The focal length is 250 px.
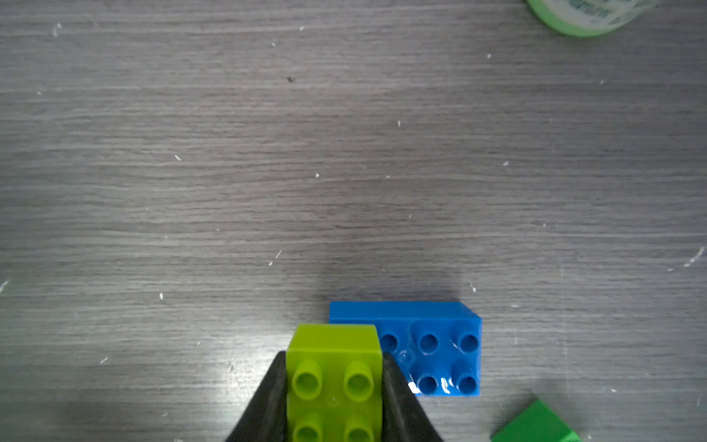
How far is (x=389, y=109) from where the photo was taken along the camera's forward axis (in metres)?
0.116

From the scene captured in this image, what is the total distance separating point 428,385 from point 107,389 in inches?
6.12

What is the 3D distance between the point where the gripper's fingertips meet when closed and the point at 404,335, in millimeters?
27

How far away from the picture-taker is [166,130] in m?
0.117

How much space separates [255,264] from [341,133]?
71 millimetres

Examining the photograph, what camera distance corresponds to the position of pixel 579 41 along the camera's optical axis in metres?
0.113

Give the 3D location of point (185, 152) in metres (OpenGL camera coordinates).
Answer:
(-0.074, 0.031, -0.117)

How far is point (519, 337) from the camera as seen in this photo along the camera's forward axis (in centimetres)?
12.1

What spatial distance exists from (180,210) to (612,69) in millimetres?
211

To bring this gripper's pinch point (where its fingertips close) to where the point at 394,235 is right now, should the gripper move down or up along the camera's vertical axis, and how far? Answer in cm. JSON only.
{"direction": "up", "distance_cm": 4.5}

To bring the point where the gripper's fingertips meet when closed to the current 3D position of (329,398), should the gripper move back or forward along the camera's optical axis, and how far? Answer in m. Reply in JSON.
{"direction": "back", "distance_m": 0.019}

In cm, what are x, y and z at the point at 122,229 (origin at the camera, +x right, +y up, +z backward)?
(-10.6, -0.3, -11.9)

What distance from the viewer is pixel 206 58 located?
0.115 metres

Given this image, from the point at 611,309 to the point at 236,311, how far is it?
18.2 centimetres

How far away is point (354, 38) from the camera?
0.114 meters

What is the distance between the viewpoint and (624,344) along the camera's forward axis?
4.73 inches

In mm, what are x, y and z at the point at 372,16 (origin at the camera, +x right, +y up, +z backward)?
(14, 88, -114)

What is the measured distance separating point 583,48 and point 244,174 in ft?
0.545

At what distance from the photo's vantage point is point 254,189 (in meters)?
0.118

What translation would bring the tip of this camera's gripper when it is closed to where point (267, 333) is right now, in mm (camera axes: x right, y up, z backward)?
(-37, 0, -26)

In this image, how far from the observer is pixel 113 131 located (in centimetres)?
11.7

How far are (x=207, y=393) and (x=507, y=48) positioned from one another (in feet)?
0.691
